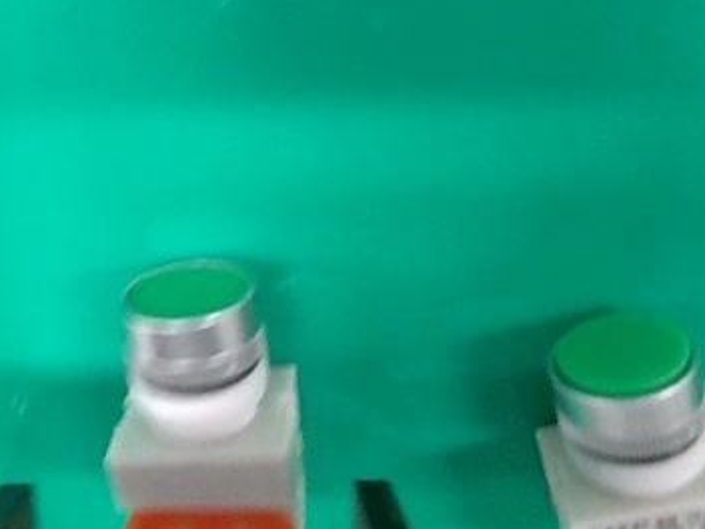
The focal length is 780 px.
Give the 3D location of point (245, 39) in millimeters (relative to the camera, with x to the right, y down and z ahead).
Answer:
(-20, -41, 139)

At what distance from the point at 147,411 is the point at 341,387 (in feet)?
0.150

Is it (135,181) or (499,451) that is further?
(499,451)

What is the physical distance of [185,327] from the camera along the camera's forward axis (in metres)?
0.142

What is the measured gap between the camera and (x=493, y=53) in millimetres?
143

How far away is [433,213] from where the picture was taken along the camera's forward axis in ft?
0.516

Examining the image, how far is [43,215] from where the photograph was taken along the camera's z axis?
0.154 m

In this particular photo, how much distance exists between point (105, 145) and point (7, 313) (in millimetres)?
48

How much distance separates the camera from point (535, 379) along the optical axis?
0.177 meters

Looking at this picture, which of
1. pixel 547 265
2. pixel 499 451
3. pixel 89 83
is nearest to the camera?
pixel 89 83

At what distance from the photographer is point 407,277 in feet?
0.538

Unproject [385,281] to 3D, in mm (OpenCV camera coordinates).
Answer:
(6, 4, 164)

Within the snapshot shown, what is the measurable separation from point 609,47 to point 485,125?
0.025m

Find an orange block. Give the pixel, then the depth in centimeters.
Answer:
(203, 439), 15.4 centimeters

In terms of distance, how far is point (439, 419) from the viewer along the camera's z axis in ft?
0.596

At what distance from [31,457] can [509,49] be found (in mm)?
144

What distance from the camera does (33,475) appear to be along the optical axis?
0.187 metres

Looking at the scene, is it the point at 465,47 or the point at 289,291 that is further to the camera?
the point at 289,291
